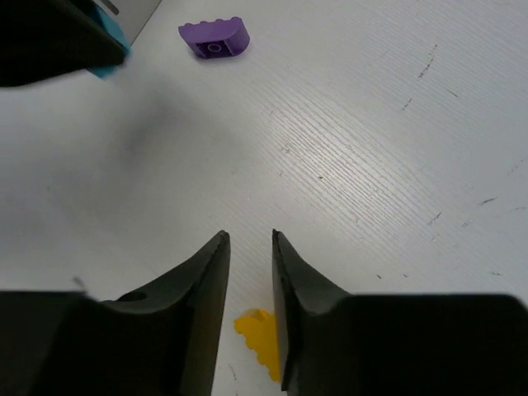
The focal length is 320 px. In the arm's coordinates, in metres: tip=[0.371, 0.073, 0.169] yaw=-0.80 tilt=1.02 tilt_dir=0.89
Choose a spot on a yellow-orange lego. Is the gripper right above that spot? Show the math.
Yellow-orange lego: at (256, 325)
Going straight down, the gripper lands at: (290, 241)
Offset right in the image ≈ -0.025 m
Offset up in the image ≈ -0.070 m
Image right, in the arm's axes = (cos(yaw), sin(yaw)) = (cos(-0.80), sin(-0.80)) = (0.697, -0.717)
Image up, in the arm's axes = (-sin(yaw), cos(yaw)) = (0.717, 0.697)
Move = offset right * image right + offset up * image up = -0.025 * (0.697, -0.717) + (-0.070) * (0.717, 0.697) = (-0.068, -0.031) m
Goal = tip + move = (0.371, 0.073) + (-0.068, -0.031) = (0.303, 0.042) m
Length of the move = sqrt((-0.068)^2 + (-0.031)^2) = 0.075 m
Lined up (within 0.02 m)? 0.075 >= 0.02, so no
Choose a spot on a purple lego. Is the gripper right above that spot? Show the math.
Purple lego: at (219, 39)
Going straight down, the gripper lands at: (290, 241)
Offset right in the image ≈ -0.061 m
Offset up in the image ≈ 0.186 m
Image right, in the arm's axes = (cos(yaw), sin(yaw)) = (cos(-0.80), sin(-0.80)) = (0.697, -0.717)
Image up, in the arm's axes = (-sin(yaw), cos(yaw)) = (0.717, 0.697)
Move = offset right * image right + offset up * image up = -0.061 * (0.697, -0.717) + 0.186 * (0.717, 0.697) = (0.091, 0.173) m
Goal = tip + move = (0.371, 0.073) + (0.091, 0.173) = (0.462, 0.246) m
Length of the move = sqrt(0.091^2 + 0.173^2) = 0.195 m
Lined up (within 0.02 m)? 0.195 >= 0.02, so no
